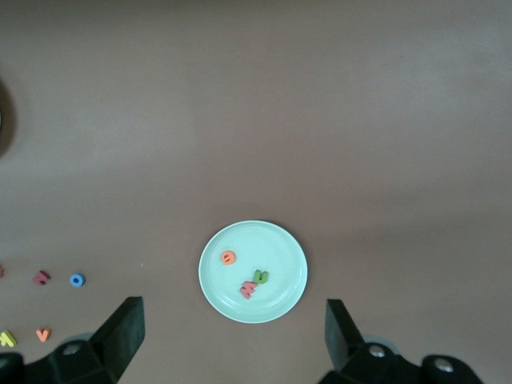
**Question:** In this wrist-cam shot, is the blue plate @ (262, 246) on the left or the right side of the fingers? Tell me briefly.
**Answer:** From what I can see, right.

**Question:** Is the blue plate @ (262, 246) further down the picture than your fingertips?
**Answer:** No.

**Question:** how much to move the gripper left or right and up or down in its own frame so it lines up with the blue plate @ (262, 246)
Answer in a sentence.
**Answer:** You'd move 22 mm right and 86 mm down.

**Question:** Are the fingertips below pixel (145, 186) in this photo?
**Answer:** Yes.

